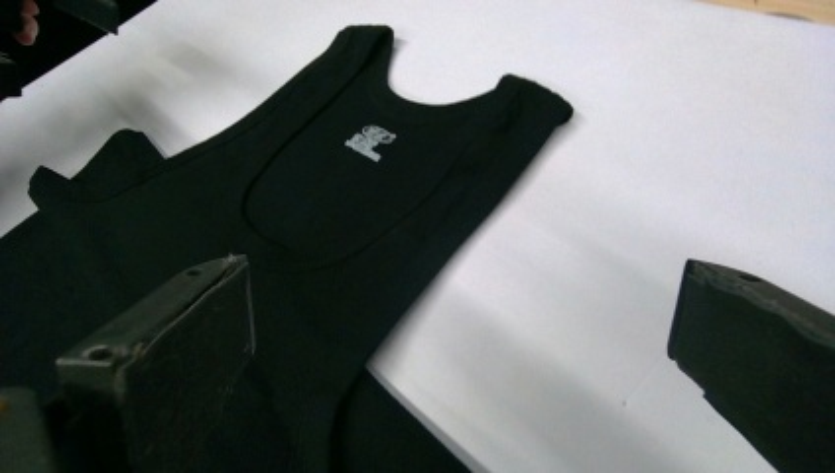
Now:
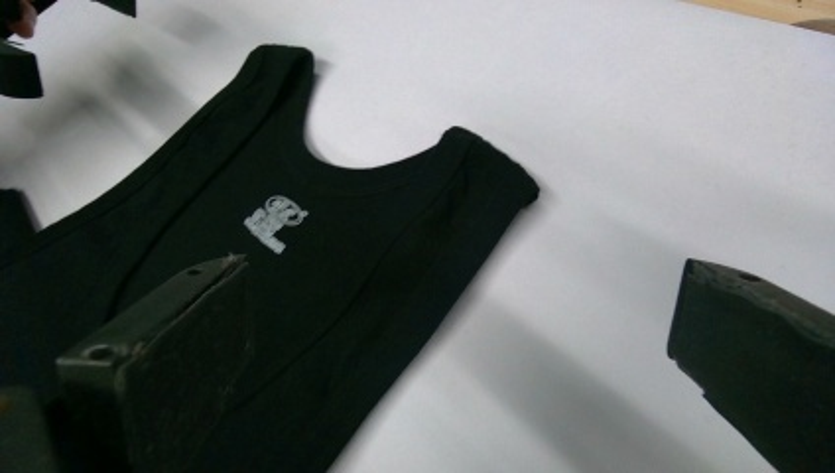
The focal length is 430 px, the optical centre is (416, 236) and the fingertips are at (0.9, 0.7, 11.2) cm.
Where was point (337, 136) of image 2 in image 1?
[416, 85]
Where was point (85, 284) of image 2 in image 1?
[219, 187]
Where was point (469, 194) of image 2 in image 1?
[520, 117]
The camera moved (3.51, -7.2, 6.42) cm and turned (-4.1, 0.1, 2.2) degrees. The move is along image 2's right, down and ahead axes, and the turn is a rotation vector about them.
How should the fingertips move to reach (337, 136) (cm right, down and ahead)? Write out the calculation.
Match in image 1: (416, 85)
Lens distortion: small
Corrected for the turn = (416, 85) rotated by (4.1, -0.1, -2.2) degrees = (409, 50)
Shift in y = 50 − 136 = -86 px
Pixels from centre = 50 − 236 = -186 px
Depth = (focal length × move down − pixels from centre × move ahead) ÷ shift = (430 × (-7.2) − (-186) × 6.42) ÷ (-86) = (-3096 − (-1194.12)) ÷ (-86) = -1901.88 ÷ (-86) = 22.1 cm
Right of the camera = (x − centre x) × depth ÷ focal length = (337 − 416) × 22.1 ÷ 430 = -4.1 cm
Down from the camera = (y − centre y) × depth ÷ focal length = (136 − 236) × 22.1 ÷ 430 = -5.1 cm
Offset = (right, down, depth) − fingertips = (-4.1, -5.1, 22.1) − (0.9, 0.7, 11.2) = (-5.0, -5.8, 10.9) cm
Between the fingers? no
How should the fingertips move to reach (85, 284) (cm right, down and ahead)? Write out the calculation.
Match in image 1: (219, 187)
Lens distortion: small
Corrected for the turn = (219, 187) rotated by (4.1, -0.1, -2.2) degrees = (214, 163)
Shift in x = 214 − 85 = 129 px
Pixels from centre = 214 − 416 = -202 px
Depth = (focal length × move right − pixels from centre × move ahead) ÷ shift = (430 × 3.51 − (-202) × 6.42) ÷ 129 = (1509.3 − (-1296.84)) ÷ 129 = 2806.14 ÷ 129 = 21.8 cm
Right of the camera ≈ -17.0 cm
Down from the camera ≈ 2.5 cm
Offset = (right, down, depth) − fingertips = (-17.0, 2.5, 21.8) − (0.9, 0.7, 11.2) = (-17.9, 1.8, 10.6) cm
Between the fingers? no
